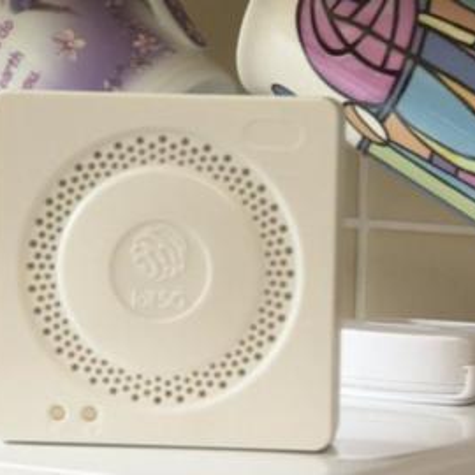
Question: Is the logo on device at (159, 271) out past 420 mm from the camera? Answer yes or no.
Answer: Yes

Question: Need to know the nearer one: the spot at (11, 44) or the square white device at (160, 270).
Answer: square white device at (160, 270)

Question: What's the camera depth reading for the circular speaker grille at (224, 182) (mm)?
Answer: 733

